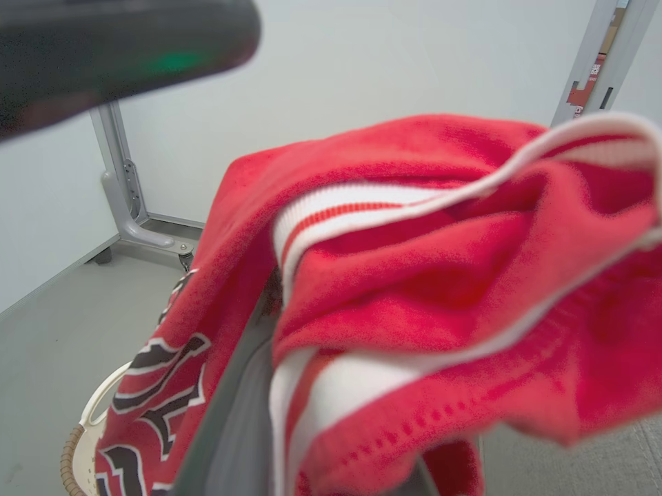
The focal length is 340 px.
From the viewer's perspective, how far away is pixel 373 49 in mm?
631

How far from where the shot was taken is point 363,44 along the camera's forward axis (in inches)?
24.78

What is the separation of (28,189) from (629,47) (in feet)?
3.538

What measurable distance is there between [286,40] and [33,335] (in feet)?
2.674

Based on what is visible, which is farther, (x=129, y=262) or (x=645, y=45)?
(x=129, y=262)

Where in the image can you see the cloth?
(435, 275)

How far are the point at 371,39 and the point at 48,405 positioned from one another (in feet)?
2.894

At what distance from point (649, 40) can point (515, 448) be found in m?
0.643

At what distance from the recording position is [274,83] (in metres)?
0.693

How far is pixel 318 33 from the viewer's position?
63.2 centimetres

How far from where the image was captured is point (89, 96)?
80 mm

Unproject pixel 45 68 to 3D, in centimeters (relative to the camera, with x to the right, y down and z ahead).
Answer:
(-6.6, -4.2, 6.9)

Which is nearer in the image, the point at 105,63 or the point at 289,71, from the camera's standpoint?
the point at 105,63

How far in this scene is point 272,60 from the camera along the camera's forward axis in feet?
2.202

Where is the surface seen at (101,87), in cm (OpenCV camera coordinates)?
(-6.0, -4.3, 8.1)

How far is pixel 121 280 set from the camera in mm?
811

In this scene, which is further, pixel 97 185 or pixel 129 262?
pixel 129 262

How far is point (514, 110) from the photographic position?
25.27 inches
